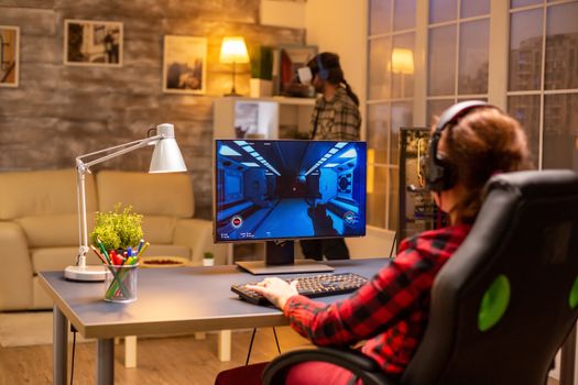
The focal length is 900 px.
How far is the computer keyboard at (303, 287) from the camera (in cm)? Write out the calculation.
Edges: (236, 294), (367, 279)
Physical size ≈ 38.7 cm
Size in the image = sqrt((367 - 236)^2 + (294 - 279)^2) = 132 px
Distance = focal length * physical size / size in the image = 900 * 38.7 / 132 = 263.9 cm
